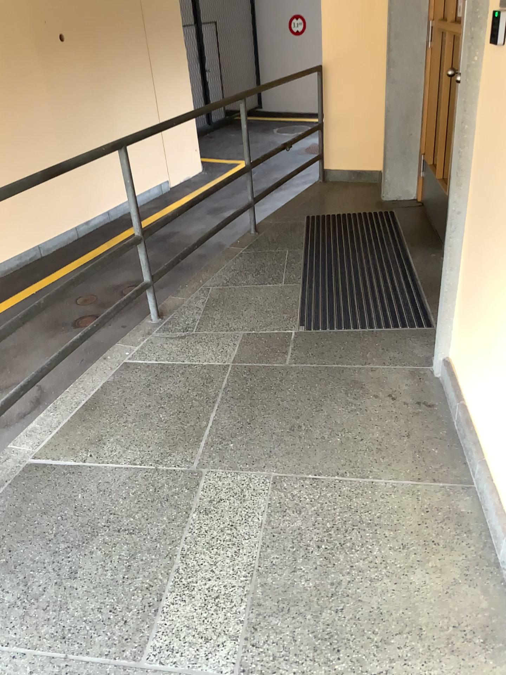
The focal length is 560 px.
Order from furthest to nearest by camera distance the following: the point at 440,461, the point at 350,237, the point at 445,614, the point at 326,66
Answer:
1. the point at 326,66
2. the point at 350,237
3. the point at 440,461
4. the point at 445,614

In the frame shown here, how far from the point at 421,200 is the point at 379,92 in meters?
0.98

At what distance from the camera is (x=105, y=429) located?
7.40 ft

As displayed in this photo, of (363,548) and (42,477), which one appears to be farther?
(42,477)

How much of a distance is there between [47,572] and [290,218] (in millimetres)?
3164

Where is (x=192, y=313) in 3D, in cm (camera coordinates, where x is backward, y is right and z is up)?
(-305, -33, 9)

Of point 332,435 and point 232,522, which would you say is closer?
point 232,522

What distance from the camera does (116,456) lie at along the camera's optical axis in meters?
2.10

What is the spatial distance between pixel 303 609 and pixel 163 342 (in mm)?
1604

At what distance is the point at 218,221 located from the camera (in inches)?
142

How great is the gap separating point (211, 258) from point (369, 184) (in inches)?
75.4

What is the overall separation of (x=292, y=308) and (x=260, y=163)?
155 cm

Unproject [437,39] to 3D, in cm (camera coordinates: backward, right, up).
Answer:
(-354, 118, 184)

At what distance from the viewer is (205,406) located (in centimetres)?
232

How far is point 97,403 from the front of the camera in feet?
8.01

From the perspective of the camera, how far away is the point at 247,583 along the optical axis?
5.16 ft

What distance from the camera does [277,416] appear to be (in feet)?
7.27

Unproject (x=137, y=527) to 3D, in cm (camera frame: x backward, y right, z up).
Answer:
(-178, -37, -63)

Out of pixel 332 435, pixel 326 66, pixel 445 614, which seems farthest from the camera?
pixel 326 66

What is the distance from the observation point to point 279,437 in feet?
6.91

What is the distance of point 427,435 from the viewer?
2035 mm

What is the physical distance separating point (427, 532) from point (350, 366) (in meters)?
0.92
